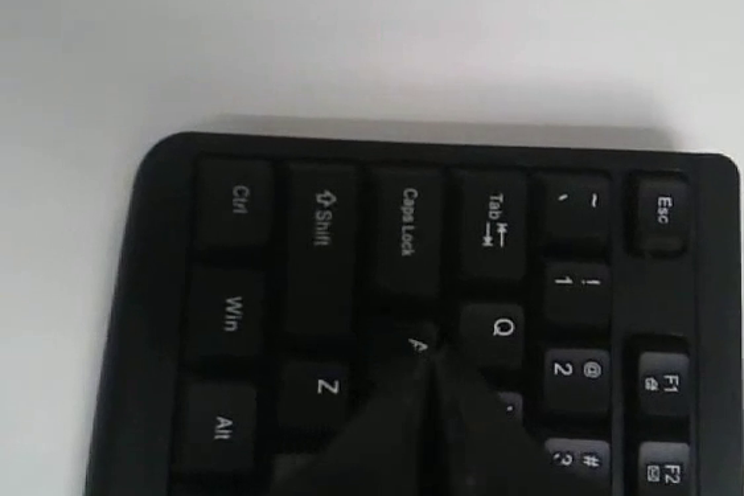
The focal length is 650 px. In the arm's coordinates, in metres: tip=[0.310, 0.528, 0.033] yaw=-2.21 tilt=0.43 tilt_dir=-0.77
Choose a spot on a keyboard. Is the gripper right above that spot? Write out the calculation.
Keyboard: at (576, 270)
Where the gripper would land: (415, 396)
Error right in the picture ≈ 0.034 m
Error up in the picture ≈ 0.031 m
Picture right, in the arm's axes = (cos(yaw), sin(yaw)) = (cos(-2.21), sin(-2.21)) = (-0.597, -0.803)
Picture up, in the arm's axes = (-sin(yaw), cos(yaw)) = (0.803, -0.597)
Move = error right × picture right + error up × picture up = 0.034 × (-0.597, -0.803) + 0.031 × (0.803, -0.597) = (0.005, -0.046) m
Goal = tip + move = (0.310, 0.528) + (0.005, -0.046) = (0.315, 0.482) m
Length of the move = √(0.005² + (-0.046)²) = 0.046 m
Lined up (within 0.02 m)? 0.046 ≥ 0.02, so no
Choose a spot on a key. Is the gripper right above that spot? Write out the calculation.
Key: at (321, 188)
Where the gripper would land: (415, 396)
Error right in the picture ≈ -0.024 m
Error up in the picture ≈ 0.049 m
Picture right, in the arm's axes = (cos(yaw), sin(yaw)) = (cos(-2.21), sin(-2.21)) = (-0.597, -0.803)
Picture up, in the arm's axes = (-sin(yaw), cos(yaw)) = (0.803, -0.597)
Move = error right × picture right + error up × picture up = -0.024 × (-0.597, -0.803) + 0.049 × (0.803, -0.597) = (0.054, -0.010) m
Goal = tip + move = (0.310, 0.528) + (0.054, -0.010) = (0.364, 0.518) m
Length of the move = √(0.054² + (-0.010)²) = 0.055 m
Lined up (within 0.02 m)? 0.055 ≥ 0.02, so no
